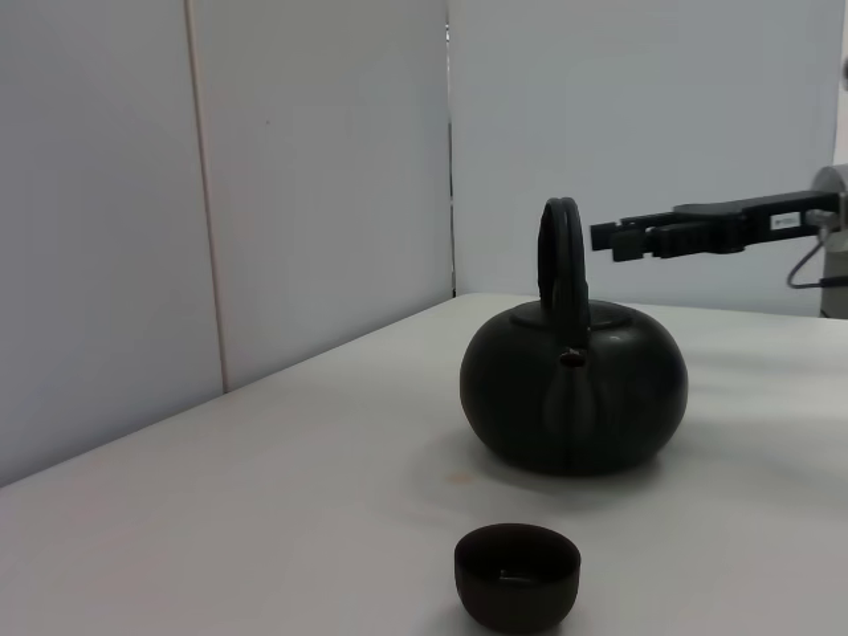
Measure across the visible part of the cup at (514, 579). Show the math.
True span ~ 4.9 cm
Edge pixels: (455, 579), (578, 579)
Span in the image = 578 - 455 = 123 px
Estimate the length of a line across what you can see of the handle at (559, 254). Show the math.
True span ~ 8.5 cm
Edge pixels: (554, 198), (568, 345)
Span in the image = sqrt((568 - 554)**2 + (345 - 198)**2) = 148 px
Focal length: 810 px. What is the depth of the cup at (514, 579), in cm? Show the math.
Depth = focal length * true span / span in the image = 810 * 4.9 / 123 = 32.3 cm
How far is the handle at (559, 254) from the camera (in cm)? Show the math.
Depth = focal length * true span / span in the image = 810 * 8.5 / 148 = 46.5 cm
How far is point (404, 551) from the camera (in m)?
0.396
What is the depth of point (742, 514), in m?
0.417
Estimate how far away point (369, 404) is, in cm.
61.1
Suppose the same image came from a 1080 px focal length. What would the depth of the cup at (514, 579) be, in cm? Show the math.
Depth = focal length * true span / span in the image = 1080 * 4.9 / 123 = 43.0 cm
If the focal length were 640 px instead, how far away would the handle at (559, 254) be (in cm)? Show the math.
Depth = focal length * true span / span in the image = 640 * 8.5 / 148 = 36.8 cm
